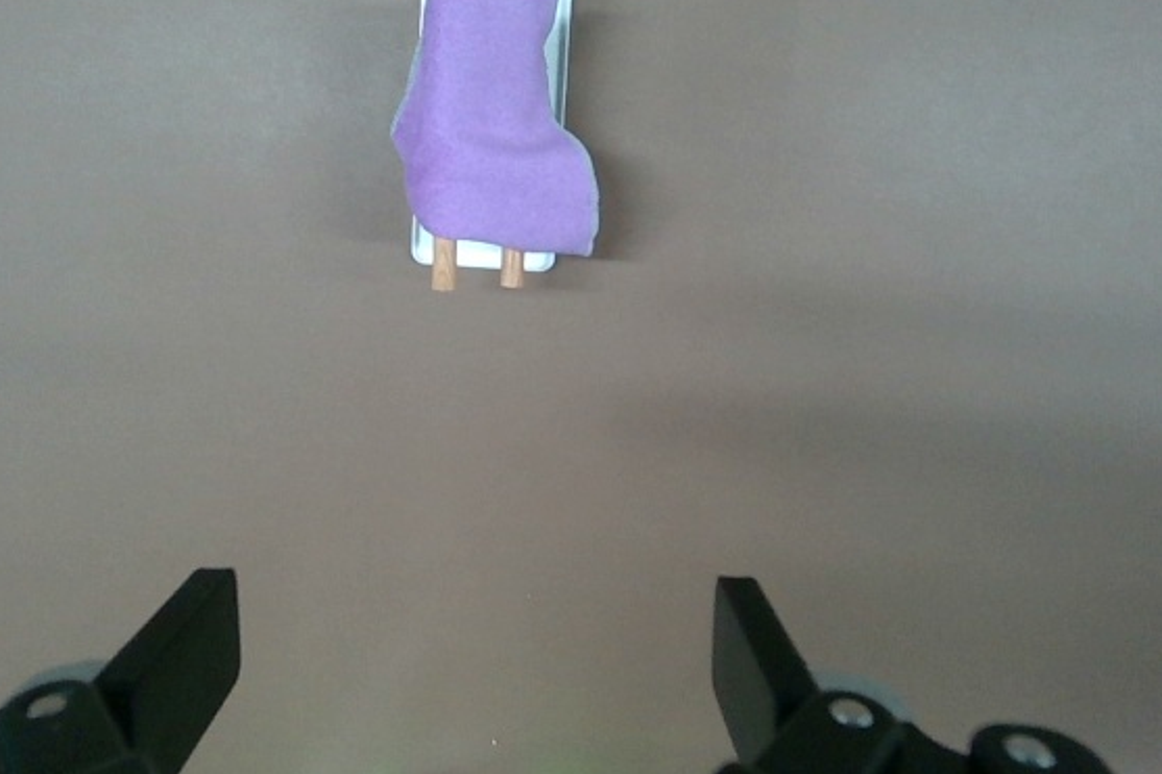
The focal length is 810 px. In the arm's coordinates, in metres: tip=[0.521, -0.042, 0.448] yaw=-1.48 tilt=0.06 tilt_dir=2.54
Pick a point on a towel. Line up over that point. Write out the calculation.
Towel: pixel (491, 144)
Going straight down, the gripper lands at: (541, 315)
Error right in the picture ≈ -0.024 m
Error up in the picture ≈ 0.118 m
Picture right, in the arm's axes = (cos(yaw), sin(yaw)) = (cos(-1.48), sin(-1.48)) = (0.091, -0.996)
Picture up, in the arm's axes = (-sin(yaw), cos(yaw)) = (0.996, 0.091)
Move = error right × picture right + error up × picture up = -0.024 × (0.091, -0.996) + 0.118 × (0.996, 0.091) = (0.115, 0.035) m
New position = tip + move = (0.521, -0.042) + (0.115, 0.035) = (0.636, -0.007) m
Length of the move = √(0.115² + 0.035²) = 0.120 m
Lined up to begin with (within 0.02 m)? 0.120 ≥ 0.02, so no
